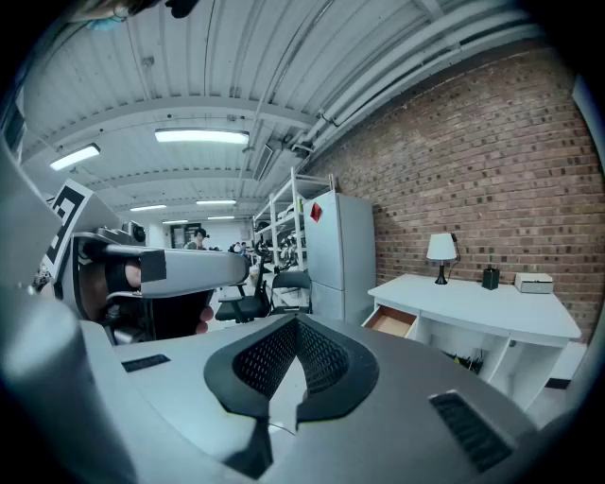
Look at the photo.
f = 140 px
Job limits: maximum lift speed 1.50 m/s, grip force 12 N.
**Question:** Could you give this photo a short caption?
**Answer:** A gripper's-eye view of a workshop with a white desk against a brick wall and a tall fridge nearby.

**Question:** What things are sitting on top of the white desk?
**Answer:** A lamp, a small dark container and a pale box

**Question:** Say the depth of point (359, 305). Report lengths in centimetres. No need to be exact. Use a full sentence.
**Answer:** Seen from the camera, point (359, 305) lies at a depth of 125 centimetres.

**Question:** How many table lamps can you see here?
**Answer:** There is one table lamp.

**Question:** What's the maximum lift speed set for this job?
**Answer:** The maximum lift speed is 1.50 m/s.

